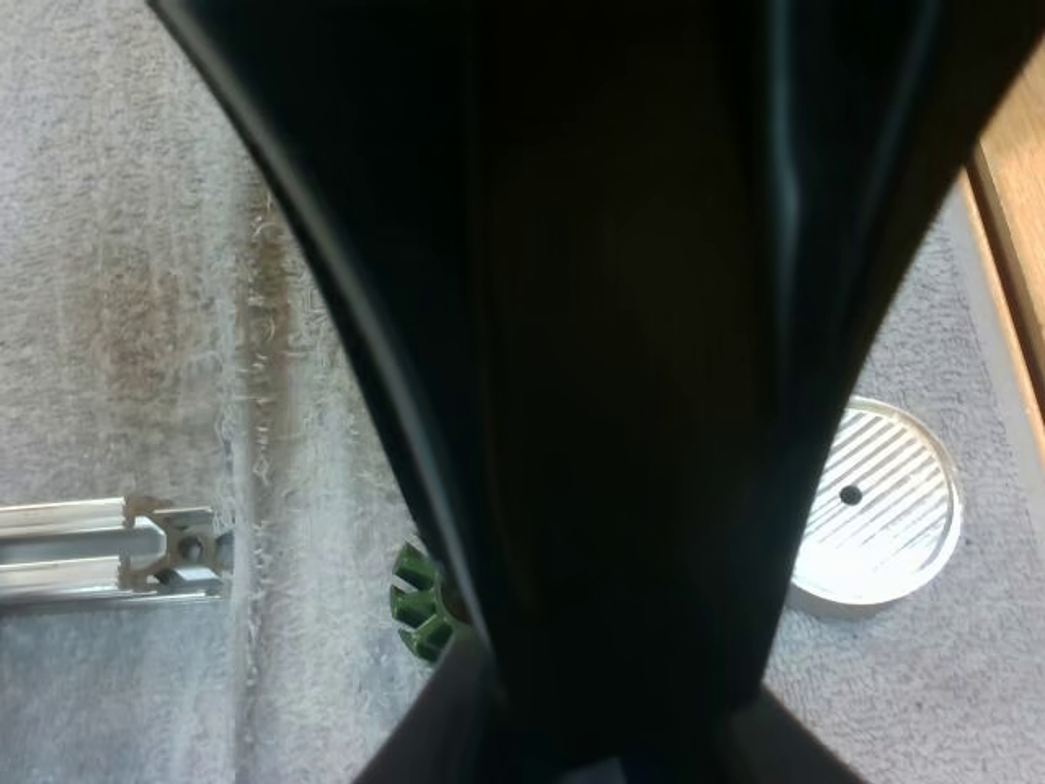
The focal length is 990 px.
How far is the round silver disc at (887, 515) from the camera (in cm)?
22.7
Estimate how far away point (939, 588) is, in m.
0.243
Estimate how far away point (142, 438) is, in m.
0.282
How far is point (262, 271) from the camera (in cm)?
29.6
